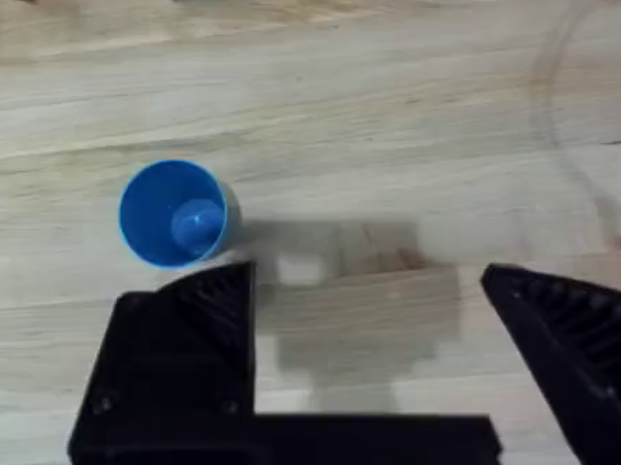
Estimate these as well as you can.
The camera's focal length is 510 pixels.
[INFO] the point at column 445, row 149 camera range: 45 centimeters
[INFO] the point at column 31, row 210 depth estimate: 44 centimeters
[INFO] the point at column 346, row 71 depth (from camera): 46 centimeters
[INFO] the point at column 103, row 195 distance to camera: 44 centimeters
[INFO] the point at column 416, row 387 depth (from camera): 44 centimeters
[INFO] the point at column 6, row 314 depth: 43 centimeters
